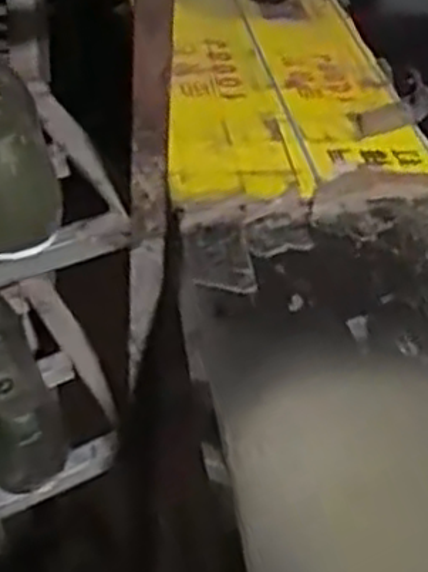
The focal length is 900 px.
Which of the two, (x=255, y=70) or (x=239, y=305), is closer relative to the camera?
(x=239, y=305)

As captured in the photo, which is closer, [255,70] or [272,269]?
[272,269]

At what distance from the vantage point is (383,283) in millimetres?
610

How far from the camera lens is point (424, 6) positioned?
3.830 feet

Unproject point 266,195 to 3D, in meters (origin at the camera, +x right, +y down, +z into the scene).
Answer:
(0.040, -0.068, 0.672)

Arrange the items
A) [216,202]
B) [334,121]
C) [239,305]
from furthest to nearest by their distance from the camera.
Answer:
1. [334,121]
2. [216,202]
3. [239,305]

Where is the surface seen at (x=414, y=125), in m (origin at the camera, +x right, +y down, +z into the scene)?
(0.178, -0.141, 0.774)

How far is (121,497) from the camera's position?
838 mm

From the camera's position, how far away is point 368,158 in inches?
28.72

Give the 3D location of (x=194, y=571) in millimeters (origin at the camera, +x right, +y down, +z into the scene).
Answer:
(-21, 334, 1135)

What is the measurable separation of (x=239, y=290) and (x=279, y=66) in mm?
324

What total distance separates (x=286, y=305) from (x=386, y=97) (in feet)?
1.067

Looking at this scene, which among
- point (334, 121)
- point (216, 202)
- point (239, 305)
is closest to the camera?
point (239, 305)

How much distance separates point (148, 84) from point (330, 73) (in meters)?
0.320

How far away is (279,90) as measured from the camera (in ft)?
2.622

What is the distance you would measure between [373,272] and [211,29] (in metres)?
0.394

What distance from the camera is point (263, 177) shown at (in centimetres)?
68.8

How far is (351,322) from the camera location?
1.897 ft

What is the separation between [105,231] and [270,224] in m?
0.121

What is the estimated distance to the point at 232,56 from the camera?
853 millimetres

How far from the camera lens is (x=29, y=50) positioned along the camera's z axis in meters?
0.741

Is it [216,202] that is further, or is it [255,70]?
[255,70]

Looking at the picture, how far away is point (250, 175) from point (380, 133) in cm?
14.4
